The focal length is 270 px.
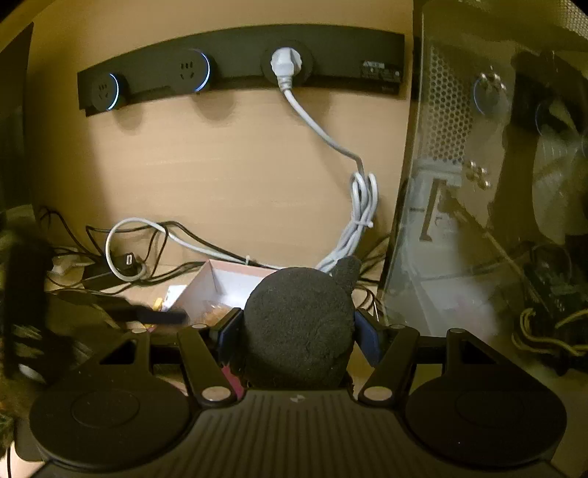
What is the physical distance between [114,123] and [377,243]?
466mm

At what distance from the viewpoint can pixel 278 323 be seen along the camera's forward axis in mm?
101

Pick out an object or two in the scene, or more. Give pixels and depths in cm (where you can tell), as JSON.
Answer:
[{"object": "glass-sided computer case", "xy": [477, 184]}, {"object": "black socket strip", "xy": [239, 63], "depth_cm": 27.5}, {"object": "tan wooden desk", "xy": [220, 177], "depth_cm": 37.6}, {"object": "bundled white power cable", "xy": [362, 213]}]

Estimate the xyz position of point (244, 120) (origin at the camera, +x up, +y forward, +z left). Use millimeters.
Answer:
(160, 332, 57)

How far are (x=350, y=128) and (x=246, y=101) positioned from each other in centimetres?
14.3

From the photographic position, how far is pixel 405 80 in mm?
275

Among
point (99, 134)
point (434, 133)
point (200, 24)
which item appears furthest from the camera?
point (99, 134)

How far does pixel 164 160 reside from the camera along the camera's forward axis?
14.48 inches

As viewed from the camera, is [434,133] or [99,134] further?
[99,134]

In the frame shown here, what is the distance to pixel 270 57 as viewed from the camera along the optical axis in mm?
262

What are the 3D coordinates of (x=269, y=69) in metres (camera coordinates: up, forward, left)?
(0.200, 0.268, 0.021)

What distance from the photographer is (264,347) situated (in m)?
0.097

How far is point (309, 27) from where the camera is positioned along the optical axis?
24.4cm

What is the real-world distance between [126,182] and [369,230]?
40.7cm

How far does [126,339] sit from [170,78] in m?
0.337

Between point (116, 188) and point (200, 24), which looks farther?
point (116, 188)

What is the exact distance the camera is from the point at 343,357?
9.7 centimetres

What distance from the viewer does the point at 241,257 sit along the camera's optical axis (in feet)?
1.437
